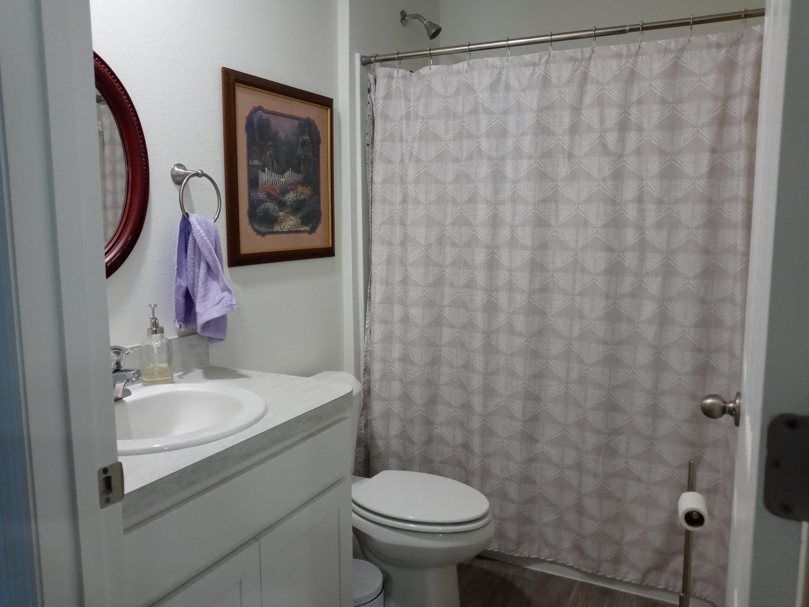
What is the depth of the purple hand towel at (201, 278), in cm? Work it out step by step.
Edge pixels: (207, 218), (207, 341)
Physical span ≈ 35.2 cm
Span in the image = 341 − 218 = 123 px
Focal length ≈ 650 px
Distance from the camera = focal length × physical span ÷ span in the image = 650 × 35.2 ÷ 123 = 186.0 cm
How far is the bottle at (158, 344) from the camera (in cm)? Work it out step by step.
Edge pixels: (153, 304), (157, 384)
Physical span ≈ 21.3 cm
Span in the image = √((157 − 153)² + (384 − 304)²) = 80 px
Distance from the camera = focal length × physical span ÷ span in the image = 650 × 21.3 ÷ 80 = 173.1 cm
